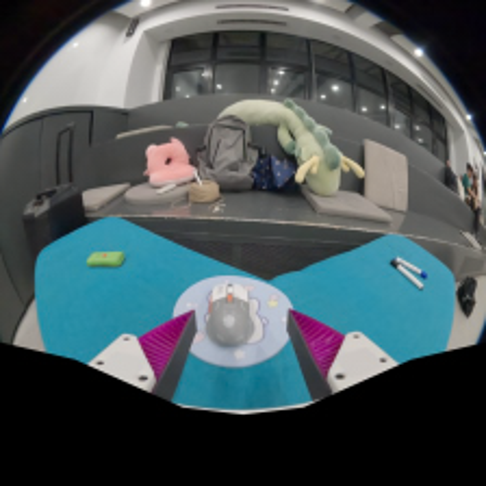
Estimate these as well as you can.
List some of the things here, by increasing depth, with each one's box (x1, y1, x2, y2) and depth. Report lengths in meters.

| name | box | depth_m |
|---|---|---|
| gray ball | [206, 297, 254, 347] | 0.226 |
| green eraser | [87, 252, 126, 267] | 0.365 |
| green dragon plush | [219, 100, 364, 195] | 0.805 |
| beige seat cushion | [82, 182, 130, 213] | 0.848 |
| beige seat cushion | [124, 182, 189, 204] | 0.851 |
| beige seat cushion | [302, 187, 393, 223] | 0.871 |
| gray backpack | [197, 115, 258, 191] | 0.952 |
| beige seat cushion | [364, 139, 408, 213] | 0.979 |
| dark blue bag | [252, 152, 297, 191] | 1.005 |
| pink plush pillow | [143, 139, 195, 187] | 1.064 |

